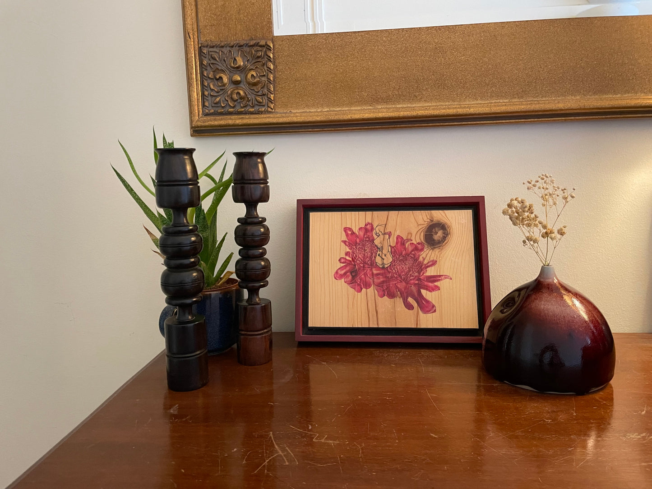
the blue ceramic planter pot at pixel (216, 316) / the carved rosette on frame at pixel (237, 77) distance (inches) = 12.0
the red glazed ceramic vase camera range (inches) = 23.3
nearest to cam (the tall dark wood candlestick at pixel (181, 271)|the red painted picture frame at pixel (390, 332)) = tall dark wood candlestick
